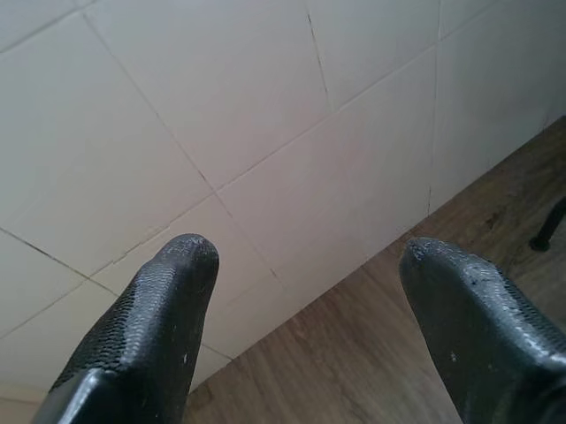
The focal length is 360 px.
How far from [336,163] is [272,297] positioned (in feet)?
1.07

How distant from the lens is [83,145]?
34.8 cm

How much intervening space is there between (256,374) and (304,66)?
25.67 inches

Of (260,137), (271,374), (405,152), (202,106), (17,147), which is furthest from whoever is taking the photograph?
(271,374)

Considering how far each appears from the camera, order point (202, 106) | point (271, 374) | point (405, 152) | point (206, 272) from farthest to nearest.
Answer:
1. point (271, 374)
2. point (405, 152)
3. point (202, 106)
4. point (206, 272)

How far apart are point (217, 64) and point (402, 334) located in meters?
0.64

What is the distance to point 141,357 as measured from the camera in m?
0.06

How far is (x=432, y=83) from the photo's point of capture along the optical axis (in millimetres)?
582

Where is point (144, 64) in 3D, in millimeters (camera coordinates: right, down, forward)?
(-130, -136, 332)

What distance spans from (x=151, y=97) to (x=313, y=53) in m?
0.19

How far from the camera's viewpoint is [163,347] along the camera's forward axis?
0.200 ft

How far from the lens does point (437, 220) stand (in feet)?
2.87

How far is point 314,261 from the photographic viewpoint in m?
0.75

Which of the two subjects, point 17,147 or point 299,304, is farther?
point 299,304

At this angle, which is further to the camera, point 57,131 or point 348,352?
point 348,352

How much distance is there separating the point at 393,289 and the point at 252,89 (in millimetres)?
582

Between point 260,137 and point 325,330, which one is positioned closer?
point 260,137

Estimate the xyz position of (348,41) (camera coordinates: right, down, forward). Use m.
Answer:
(0.076, -0.208, 0.439)

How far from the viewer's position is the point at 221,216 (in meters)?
0.52

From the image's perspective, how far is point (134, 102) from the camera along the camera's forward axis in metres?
0.35

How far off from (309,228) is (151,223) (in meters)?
0.29

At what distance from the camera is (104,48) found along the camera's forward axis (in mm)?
305

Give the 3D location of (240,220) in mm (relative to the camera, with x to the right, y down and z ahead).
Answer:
(-68, 13, 544)
